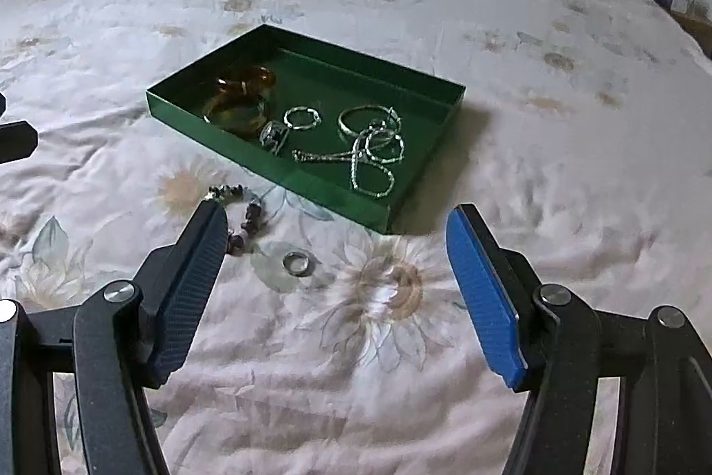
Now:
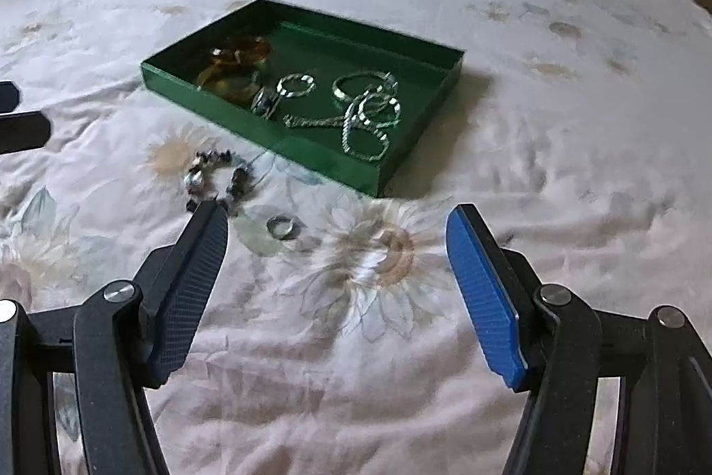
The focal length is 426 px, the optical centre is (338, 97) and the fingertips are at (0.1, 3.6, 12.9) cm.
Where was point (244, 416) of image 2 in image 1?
[272, 443]
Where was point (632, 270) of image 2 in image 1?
[622, 300]
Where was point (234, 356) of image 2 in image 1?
[261, 390]
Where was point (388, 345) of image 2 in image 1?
[403, 375]
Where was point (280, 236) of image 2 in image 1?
[296, 272]
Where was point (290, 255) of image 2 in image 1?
[307, 291]
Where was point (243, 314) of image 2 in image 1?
[266, 348]
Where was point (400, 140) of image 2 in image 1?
[405, 176]
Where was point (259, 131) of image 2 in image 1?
[268, 166]
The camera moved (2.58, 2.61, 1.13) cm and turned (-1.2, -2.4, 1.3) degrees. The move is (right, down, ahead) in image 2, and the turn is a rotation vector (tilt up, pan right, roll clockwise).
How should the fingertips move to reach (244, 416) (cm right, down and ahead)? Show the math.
Same point in image 1: (272, 443)
Lens distortion: too large to triangulate
Depth by eye ≈ 18.2 cm
Right of the camera ≈ -5.2 cm
Down from the camera ≈ 17.6 cm
Offset = (right, down, depth) − fingertips = (-5.2, 17.6, 18.2) − (0.1, 3.6, 12.9) = (-5.3, 14.0, 5.3) cm
If I closed now, would that point be between the fingertips? no
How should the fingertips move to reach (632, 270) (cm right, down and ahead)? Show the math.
Same point in image 1: (622, 300)
Lens distortion: too large to triangulate
Depth by eye ≈ 24.2 cm
Right of the camera ≈ 22.0 cm
Down from the camera ≈ 13.0 cm
Offset = (right, down, depth) − fingertips = (22.0, 13.0, 24.2) − (0.1, 3.6, 12.9) = (21.9, 9.4, 11.3) cm
If I closed now, would that point be between the fingertips? no
